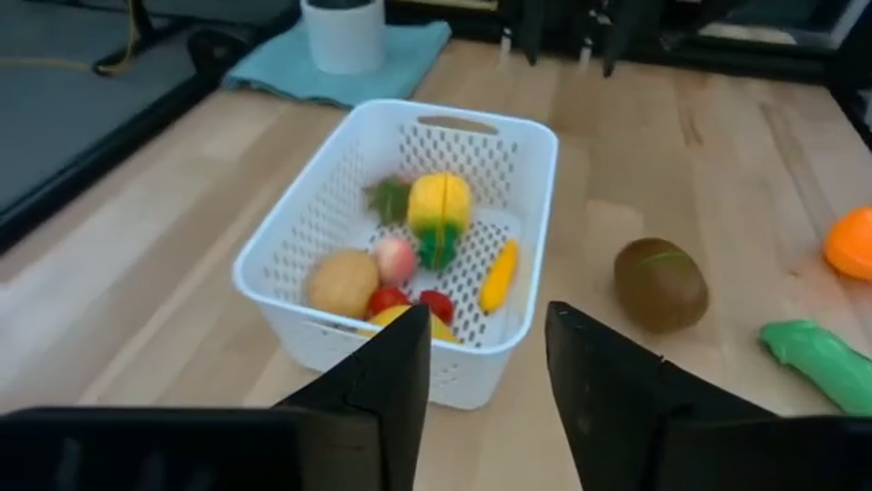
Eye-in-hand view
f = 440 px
Euclidean distance to the round pink toy fruit from fingertips: 19.1 centimetres
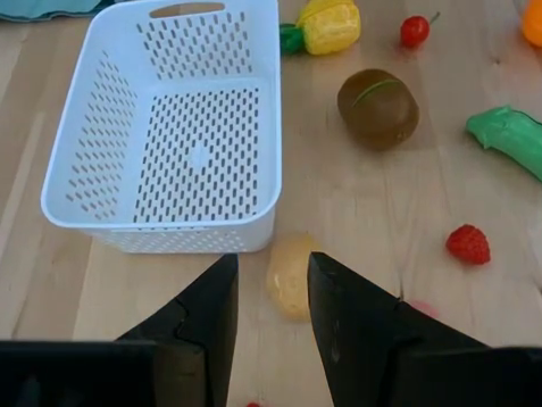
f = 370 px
Euclidean distance to the red strawberry at pixel [468, 246] from fingertips: 19.4 centimetres
